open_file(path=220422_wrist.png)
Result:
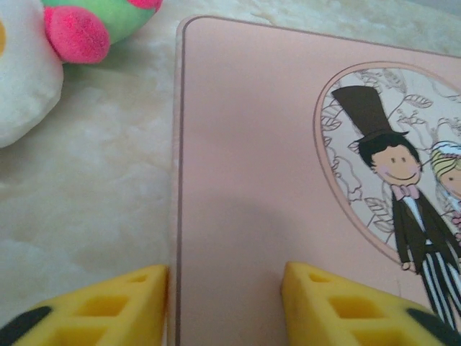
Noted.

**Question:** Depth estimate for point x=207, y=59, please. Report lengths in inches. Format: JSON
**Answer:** {"value_in": 4.9}

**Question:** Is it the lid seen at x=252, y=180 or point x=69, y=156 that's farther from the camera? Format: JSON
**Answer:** {"value": "point x=69, y=156"}

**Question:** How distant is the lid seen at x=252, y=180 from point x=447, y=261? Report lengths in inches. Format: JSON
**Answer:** {"value_in": 3.2}

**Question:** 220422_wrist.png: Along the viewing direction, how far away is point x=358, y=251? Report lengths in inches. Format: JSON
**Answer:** {"value_in": 4.0}

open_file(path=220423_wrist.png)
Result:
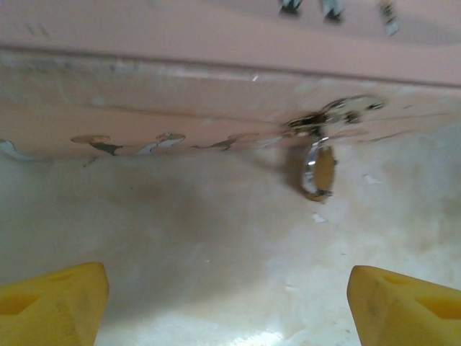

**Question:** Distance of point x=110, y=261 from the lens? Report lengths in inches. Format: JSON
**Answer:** {"value_in": 5.0}

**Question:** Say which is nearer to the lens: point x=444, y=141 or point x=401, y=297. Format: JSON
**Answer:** {"value": "point x=401, y=297"}

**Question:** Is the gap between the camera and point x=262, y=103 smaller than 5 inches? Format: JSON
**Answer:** {"value": true}

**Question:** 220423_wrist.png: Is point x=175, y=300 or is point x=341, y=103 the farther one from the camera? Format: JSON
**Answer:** {"value": "point x=175, y=300"}

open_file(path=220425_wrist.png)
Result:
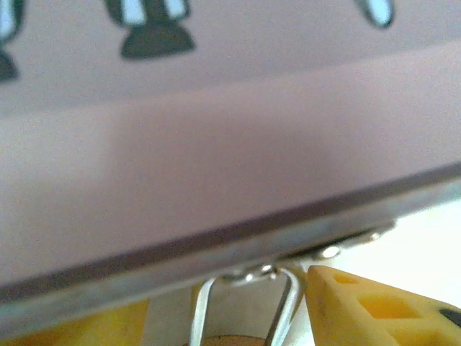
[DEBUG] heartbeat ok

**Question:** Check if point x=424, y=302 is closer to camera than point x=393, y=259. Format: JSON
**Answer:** {"value": true}

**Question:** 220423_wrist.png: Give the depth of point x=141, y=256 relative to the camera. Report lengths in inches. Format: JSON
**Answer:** {"value_in": 5.2}

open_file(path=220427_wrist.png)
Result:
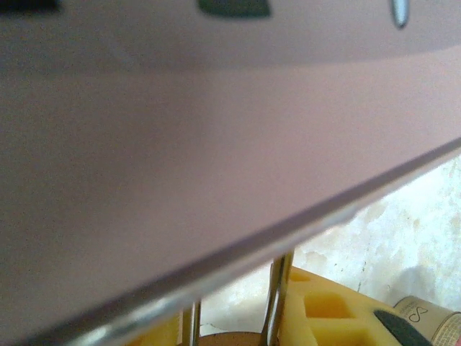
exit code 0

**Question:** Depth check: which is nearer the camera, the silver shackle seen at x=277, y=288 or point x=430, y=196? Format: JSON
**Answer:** {"value": "silver shackle seen at x=277, y=288"}

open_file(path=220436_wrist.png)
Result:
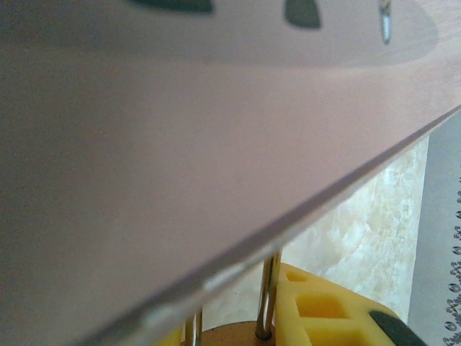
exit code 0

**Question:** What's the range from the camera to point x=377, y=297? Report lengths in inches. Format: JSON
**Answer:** {"value_in": 12.6}

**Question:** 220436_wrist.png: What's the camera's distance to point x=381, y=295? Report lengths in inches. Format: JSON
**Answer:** {"value_in": 12.9}

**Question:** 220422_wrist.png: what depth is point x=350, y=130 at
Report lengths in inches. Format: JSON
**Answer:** {"value_in": 5.0}

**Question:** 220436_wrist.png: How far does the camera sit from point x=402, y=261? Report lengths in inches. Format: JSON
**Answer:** {"value_in": 15.2}

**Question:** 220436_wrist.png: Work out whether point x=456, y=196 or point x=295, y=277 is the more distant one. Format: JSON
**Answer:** {"value": "point x=456, y=196"}

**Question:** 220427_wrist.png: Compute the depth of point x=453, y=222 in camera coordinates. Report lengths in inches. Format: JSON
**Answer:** {"value_in": 10.6}

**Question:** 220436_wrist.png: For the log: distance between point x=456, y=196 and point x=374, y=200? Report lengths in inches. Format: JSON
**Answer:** {"value_in": 11.9}

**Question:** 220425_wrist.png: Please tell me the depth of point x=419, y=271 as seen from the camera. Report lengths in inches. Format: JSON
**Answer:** {"value_in": 4.8}

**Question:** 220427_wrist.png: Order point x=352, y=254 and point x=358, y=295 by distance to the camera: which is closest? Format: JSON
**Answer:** {"value": "point x=358, y=295"}

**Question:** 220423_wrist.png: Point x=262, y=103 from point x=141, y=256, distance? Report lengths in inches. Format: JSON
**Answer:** {"value_in": 3.6}

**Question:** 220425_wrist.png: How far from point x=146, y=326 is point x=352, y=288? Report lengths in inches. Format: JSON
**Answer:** {"value_in": 2.8}

